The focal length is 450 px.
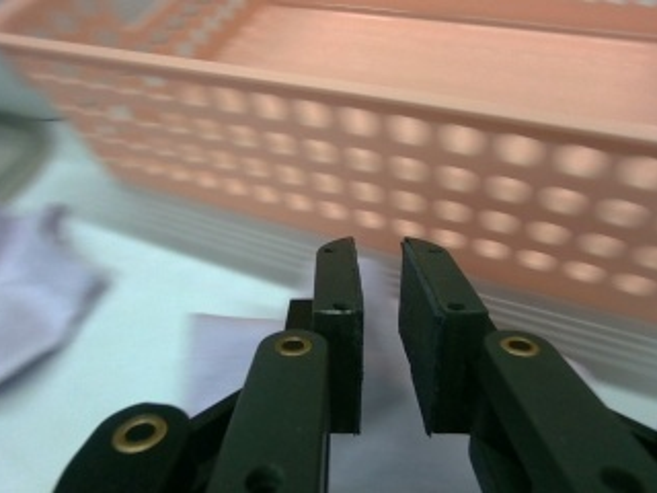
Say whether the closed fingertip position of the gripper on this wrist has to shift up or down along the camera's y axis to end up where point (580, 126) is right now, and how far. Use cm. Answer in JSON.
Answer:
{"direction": "up", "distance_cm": 3.6}

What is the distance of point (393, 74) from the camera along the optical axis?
259 mm

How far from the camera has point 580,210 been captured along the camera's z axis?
12.2cm

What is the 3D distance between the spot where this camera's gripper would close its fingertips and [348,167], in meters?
0.05

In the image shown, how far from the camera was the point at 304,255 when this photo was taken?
0.19 metres

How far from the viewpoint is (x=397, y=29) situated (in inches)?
11.25

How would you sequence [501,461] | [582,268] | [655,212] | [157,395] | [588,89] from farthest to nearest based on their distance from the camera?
[588,89], [157,395], [582,268], [655,212], [501,461]

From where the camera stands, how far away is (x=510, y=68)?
24.8 centimetres

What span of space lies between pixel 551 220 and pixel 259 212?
117mm

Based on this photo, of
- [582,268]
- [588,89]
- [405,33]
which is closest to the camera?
[582,268]

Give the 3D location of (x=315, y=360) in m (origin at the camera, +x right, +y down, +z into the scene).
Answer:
(-0.002, 0.017, 0.068)

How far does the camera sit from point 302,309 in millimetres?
93

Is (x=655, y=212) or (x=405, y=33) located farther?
(x=405, y=33)

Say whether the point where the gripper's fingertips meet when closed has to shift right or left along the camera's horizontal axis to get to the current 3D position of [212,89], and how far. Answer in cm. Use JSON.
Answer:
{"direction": "left", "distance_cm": 4.8}

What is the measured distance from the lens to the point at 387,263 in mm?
181

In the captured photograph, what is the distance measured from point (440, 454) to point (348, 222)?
8.8 centimetres

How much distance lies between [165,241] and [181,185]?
2.7 centimetres

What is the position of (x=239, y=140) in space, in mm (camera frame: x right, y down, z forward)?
(-32, -38, 160)

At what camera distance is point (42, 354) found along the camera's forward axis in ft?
0.59

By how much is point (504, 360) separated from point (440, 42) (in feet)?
0.83

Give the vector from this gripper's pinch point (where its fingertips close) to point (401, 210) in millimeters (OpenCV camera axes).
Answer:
(14, -21, 43)

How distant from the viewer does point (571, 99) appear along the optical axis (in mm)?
227

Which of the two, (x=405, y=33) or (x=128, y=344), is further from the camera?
(x=405, y=33)

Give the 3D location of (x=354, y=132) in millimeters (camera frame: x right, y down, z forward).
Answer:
(8, -34, 133)

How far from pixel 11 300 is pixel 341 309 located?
0.18 metres

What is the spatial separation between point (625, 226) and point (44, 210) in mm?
247

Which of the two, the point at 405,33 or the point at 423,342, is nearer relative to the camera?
the point at 423,342
